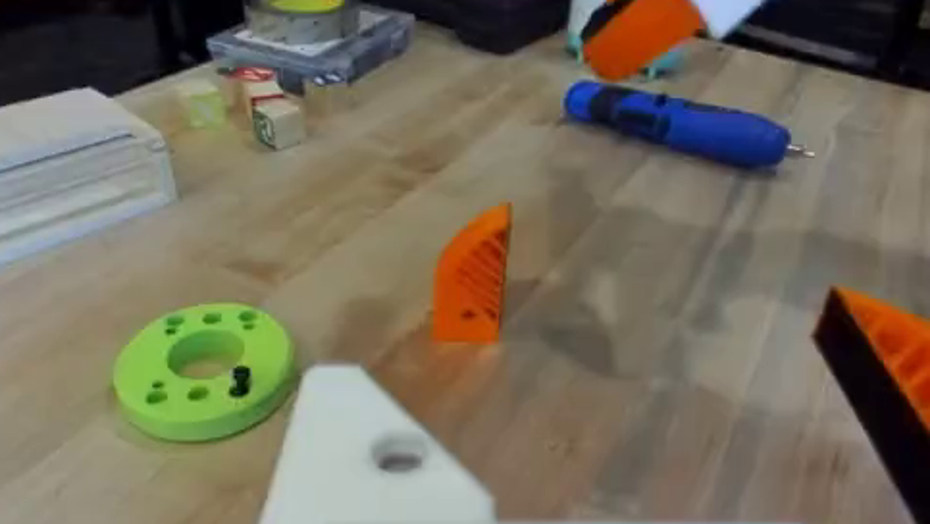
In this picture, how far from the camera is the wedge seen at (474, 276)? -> 39.9 cm.
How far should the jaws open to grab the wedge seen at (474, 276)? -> 4.2 cm.
